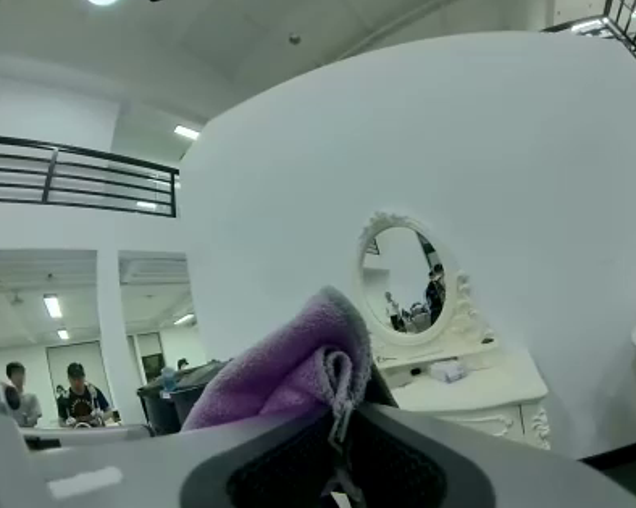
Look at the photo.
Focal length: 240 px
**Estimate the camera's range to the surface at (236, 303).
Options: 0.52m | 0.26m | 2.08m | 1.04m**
2.08m

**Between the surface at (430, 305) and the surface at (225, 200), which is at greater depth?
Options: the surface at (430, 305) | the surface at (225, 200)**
the surface at (225, 200)

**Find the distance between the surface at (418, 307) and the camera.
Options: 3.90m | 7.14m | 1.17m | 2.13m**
1.17m

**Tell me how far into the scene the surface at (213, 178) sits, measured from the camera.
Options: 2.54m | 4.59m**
2.54m

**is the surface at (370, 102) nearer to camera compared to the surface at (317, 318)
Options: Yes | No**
No

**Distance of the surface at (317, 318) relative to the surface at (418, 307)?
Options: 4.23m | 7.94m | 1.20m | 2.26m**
1.20m

